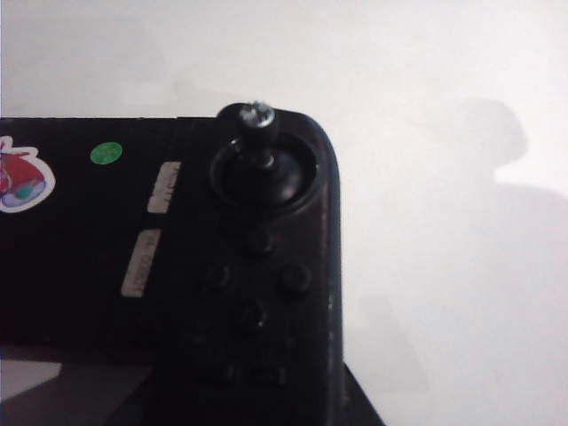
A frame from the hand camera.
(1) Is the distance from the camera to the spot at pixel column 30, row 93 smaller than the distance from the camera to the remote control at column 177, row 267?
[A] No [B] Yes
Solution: [A] No
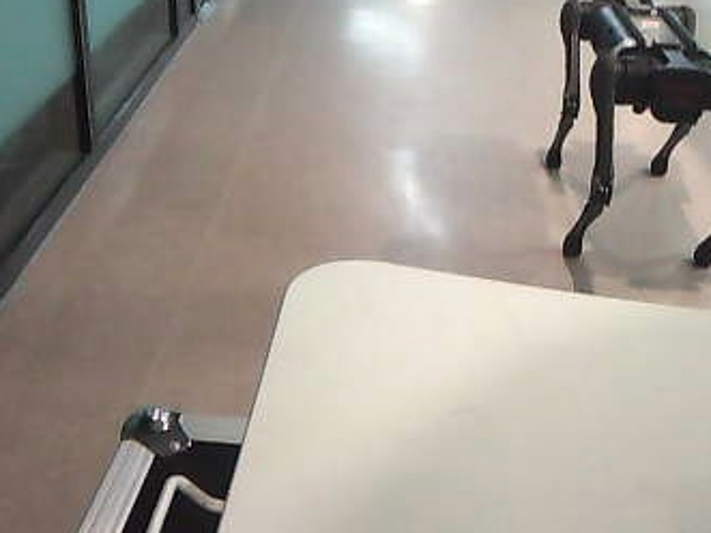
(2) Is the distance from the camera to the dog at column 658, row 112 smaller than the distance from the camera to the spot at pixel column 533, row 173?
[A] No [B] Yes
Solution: [B] Yes
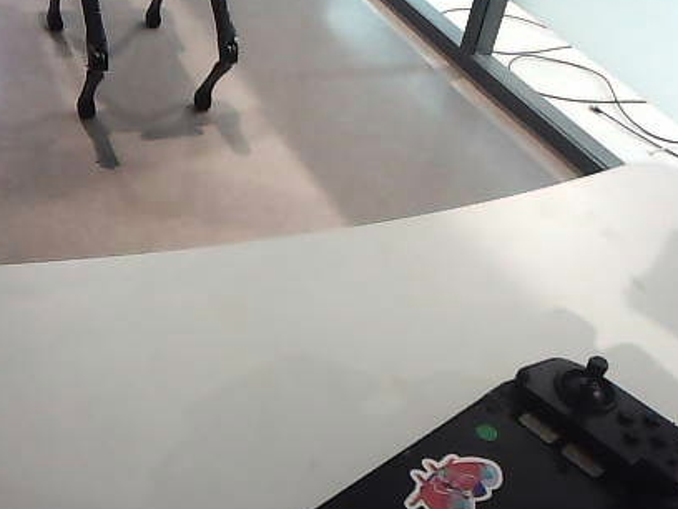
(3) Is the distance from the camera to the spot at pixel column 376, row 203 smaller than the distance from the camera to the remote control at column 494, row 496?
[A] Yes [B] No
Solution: [B] No
